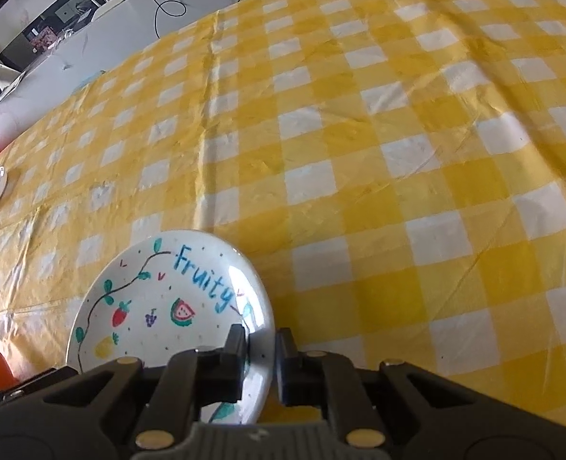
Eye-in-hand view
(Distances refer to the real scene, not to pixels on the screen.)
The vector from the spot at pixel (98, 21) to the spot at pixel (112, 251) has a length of 57.3 inches.
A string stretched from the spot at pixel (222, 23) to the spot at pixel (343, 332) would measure 15.4 inches.
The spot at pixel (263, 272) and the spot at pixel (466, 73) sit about 7.8 inches from each other.
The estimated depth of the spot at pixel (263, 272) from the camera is 7.8 inches.
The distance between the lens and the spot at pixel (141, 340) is 6.9 inches.
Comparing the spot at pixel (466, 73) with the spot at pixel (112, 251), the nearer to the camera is the spot at pixel (466, 73).
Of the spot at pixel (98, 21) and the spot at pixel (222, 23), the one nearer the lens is the spot at pixel (222, 23).
